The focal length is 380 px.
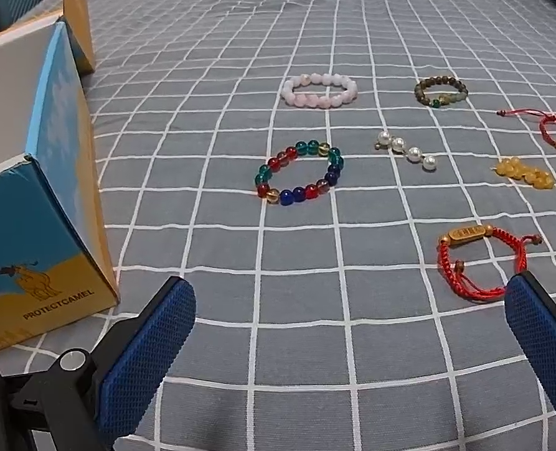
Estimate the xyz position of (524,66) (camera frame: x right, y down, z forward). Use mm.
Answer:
(333, -214, 411)

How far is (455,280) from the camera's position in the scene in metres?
0.203

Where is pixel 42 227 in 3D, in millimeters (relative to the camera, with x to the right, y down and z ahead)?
(-119, 5, 166)

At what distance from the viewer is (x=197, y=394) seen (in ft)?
0.588

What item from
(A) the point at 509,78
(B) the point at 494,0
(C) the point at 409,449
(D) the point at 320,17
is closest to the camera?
(C) the point at 409,449

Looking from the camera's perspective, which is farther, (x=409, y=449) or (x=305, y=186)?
(x=305, y=186)

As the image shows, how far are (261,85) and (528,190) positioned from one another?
28.6 centimetres

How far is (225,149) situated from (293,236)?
0.110 meters

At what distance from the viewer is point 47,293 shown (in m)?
0.194

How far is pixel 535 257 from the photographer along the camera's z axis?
0.698 ft

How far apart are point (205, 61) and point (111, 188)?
0.243 m

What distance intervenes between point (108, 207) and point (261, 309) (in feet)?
0.515

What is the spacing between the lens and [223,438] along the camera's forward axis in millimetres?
164

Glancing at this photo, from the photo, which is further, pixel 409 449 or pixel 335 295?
pixel 335 295

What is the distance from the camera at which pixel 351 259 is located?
0.230m

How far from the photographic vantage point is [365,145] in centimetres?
30.4

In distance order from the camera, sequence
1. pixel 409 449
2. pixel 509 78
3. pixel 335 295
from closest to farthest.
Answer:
pixel 409 449, pixel 335 295, pixel 509 78

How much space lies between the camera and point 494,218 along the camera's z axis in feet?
0.785

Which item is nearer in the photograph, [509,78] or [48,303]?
[48,303]

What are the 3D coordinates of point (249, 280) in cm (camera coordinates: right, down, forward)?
(-1.8, 3.3, 22.7)

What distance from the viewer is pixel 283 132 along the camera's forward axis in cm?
32.3

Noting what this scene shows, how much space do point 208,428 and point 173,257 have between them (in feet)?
0.374
